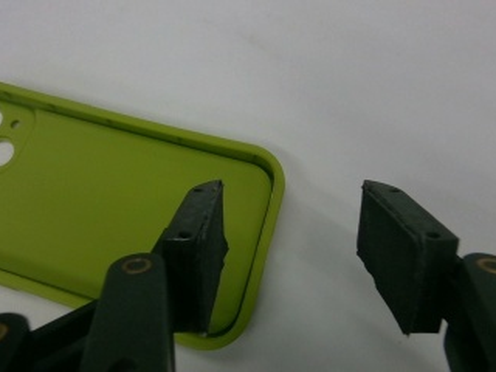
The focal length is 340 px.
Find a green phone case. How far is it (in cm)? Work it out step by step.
Position in the image: (42, 214)
Opposite edges: (70, 303), (117, 114)
Size in pixels = sqrt((117 - 70)**2 + (303 - 114)**2) = 195 px
Actual size ~ 8.0 cm
Depth = focal length * actual size / size in pixels = 340 * 8.0 / 195 = 13.9 cm
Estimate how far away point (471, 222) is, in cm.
13.5
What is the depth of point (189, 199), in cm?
8.8
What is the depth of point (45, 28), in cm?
17.0
